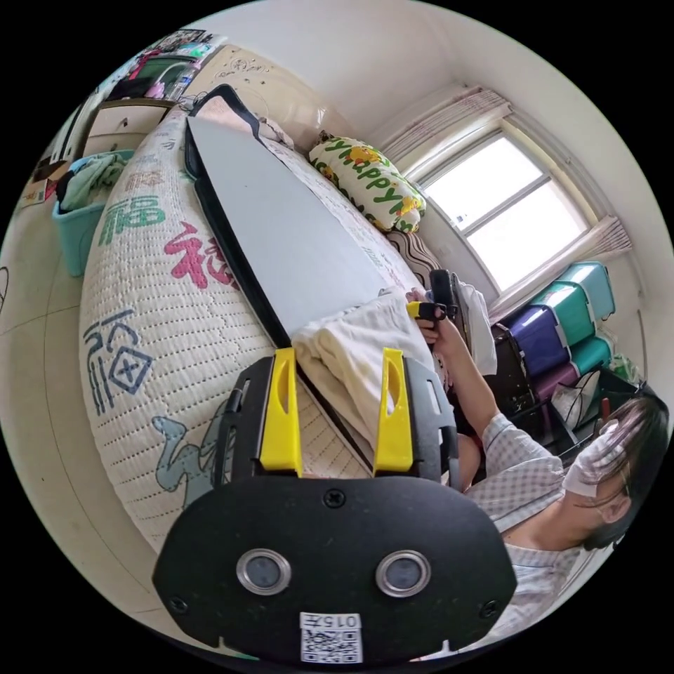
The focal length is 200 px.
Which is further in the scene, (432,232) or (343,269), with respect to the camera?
(432,232)

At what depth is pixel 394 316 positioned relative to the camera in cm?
28.2

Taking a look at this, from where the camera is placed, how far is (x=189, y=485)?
8.4cm

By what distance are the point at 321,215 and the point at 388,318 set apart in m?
0.43

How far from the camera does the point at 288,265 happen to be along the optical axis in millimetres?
264

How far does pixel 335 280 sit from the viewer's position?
1.101ft

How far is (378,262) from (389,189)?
0.99m

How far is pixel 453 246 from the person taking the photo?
61.59 inches

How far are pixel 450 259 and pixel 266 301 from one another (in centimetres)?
196.2

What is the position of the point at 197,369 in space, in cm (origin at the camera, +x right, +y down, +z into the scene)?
(-10.9, 2.0, 12.8)

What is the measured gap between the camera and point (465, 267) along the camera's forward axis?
155.9cm

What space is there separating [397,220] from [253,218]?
4.887ft

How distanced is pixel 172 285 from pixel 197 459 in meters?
0.15

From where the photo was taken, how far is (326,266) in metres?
0.34

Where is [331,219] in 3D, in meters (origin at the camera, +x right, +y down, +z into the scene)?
(-0.026, -0.392, 0.551)

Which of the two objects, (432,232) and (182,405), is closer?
(182,405)

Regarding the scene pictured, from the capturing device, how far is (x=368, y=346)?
8.46 inches

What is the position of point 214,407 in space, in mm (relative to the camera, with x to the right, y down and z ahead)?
(-91, 46, 123)

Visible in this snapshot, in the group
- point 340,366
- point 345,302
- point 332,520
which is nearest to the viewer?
point 332,520

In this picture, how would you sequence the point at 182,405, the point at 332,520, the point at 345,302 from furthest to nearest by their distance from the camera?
1. the point at 345,302
2. the point at 182,405
3. the point at 332,520

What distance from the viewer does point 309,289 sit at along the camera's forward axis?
0.27m

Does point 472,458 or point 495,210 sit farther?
point 495,210

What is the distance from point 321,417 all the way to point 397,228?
5.686 ft
